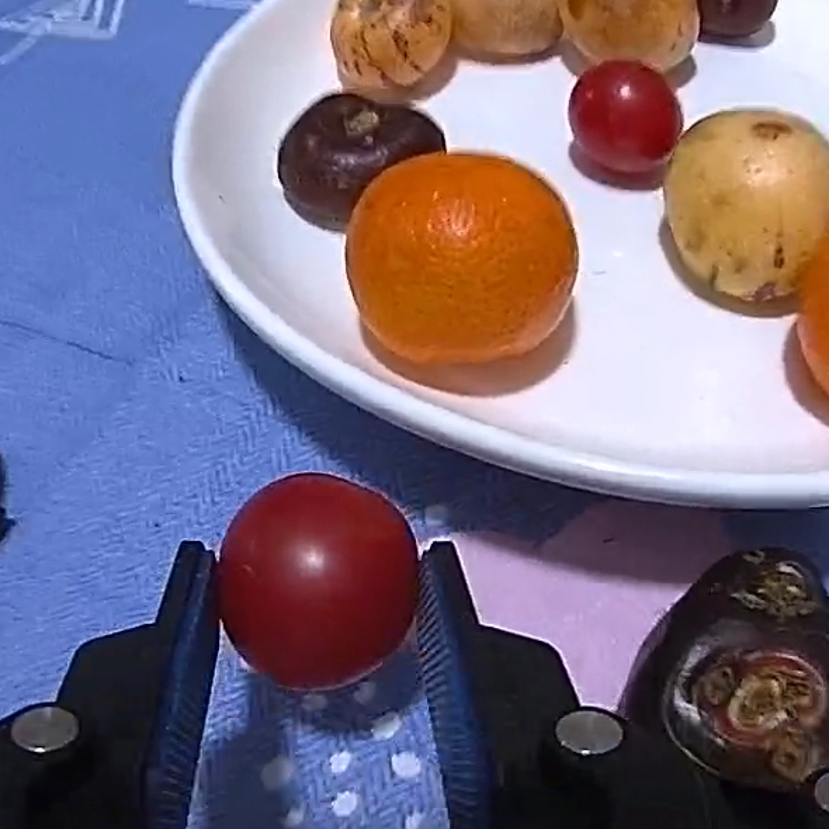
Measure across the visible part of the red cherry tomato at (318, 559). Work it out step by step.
Real size ≈ 3.2 cm
Edge pixels: (318, 472), (318, 692)
Size in pixels = 692 − 472 = 220 px
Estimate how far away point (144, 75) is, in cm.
32.0
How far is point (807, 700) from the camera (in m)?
0.112
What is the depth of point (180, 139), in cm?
21.0
